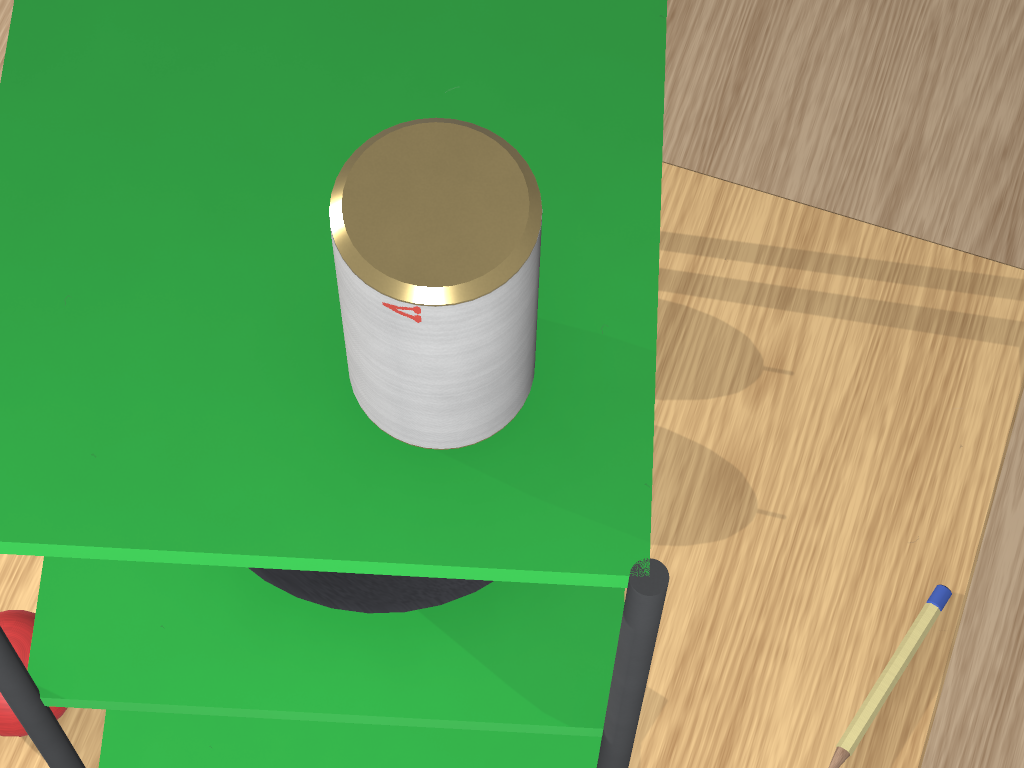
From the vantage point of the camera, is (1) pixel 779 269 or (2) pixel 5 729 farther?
(1) pixel 779 269

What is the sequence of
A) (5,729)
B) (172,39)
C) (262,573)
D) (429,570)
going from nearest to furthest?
(429,570) → (172,39) → (262,573) → (5,729)

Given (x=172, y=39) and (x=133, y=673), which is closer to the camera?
(x=172, y=39)

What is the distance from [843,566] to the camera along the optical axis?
1.412 meters

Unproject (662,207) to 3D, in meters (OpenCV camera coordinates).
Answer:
(0.099, -0.116, 1.514)

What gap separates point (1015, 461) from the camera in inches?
91.57

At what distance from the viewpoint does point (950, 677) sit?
2232 millimetres

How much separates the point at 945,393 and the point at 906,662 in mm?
184

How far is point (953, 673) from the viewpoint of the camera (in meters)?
2.233

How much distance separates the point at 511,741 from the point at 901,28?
1553 millimetres

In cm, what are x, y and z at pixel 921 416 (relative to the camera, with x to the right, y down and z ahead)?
(25.8, 2.0, 145.4)

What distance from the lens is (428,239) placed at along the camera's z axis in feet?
2.321

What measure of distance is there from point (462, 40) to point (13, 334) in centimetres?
20.3

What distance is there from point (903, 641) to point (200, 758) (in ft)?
1.496

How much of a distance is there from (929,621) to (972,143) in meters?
1.186

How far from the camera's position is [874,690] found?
53.99 inches

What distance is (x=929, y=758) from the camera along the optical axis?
7.213ft

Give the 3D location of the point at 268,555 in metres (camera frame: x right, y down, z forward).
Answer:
(-0.084, 0.059, 0.794)

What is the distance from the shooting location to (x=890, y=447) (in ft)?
4.742

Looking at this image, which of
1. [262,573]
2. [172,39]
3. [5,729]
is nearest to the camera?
[172,39]

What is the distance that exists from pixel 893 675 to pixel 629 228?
603 millimetres

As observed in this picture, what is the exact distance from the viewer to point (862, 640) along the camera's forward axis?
1393 mm
